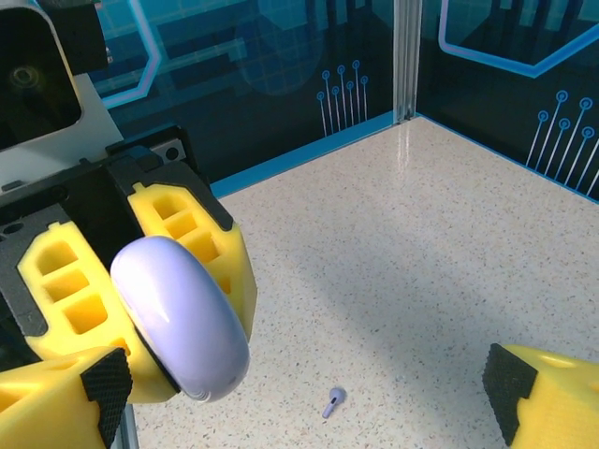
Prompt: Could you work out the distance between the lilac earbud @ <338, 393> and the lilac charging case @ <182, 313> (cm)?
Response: 35.6

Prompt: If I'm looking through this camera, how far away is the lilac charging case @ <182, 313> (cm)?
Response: 8.6

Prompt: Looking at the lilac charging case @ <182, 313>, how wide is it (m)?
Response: 0.023

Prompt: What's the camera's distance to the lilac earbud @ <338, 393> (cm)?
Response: 39.7

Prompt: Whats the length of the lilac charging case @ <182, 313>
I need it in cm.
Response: 4.6

